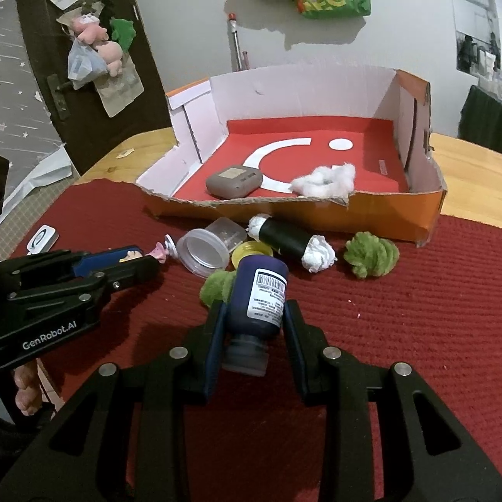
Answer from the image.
Which of the bottle at (x=258, y=293) or the yellow lid would a ball rolled straight from the camera at constant speed take longer to hit, if aimed at each in turn?
the yellow lid

If a depth image from this camera shows near things brighter, would the yellow lid appear brighter than the bottle at (x=258, y=293)?
no

